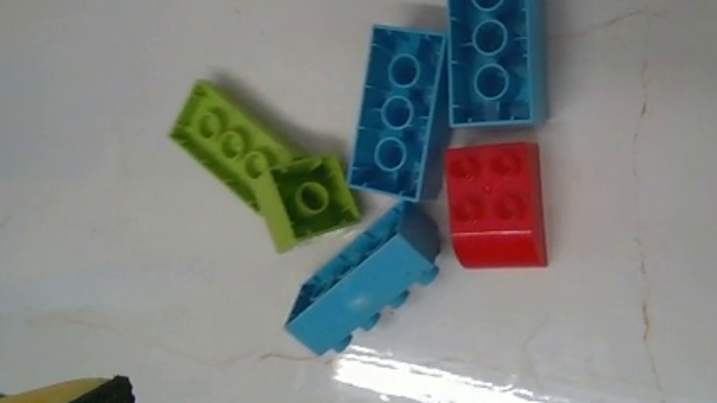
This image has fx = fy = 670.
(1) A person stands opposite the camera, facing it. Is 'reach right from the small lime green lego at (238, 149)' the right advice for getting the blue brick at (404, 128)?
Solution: no
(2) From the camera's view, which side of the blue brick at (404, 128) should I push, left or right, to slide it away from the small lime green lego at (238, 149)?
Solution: left
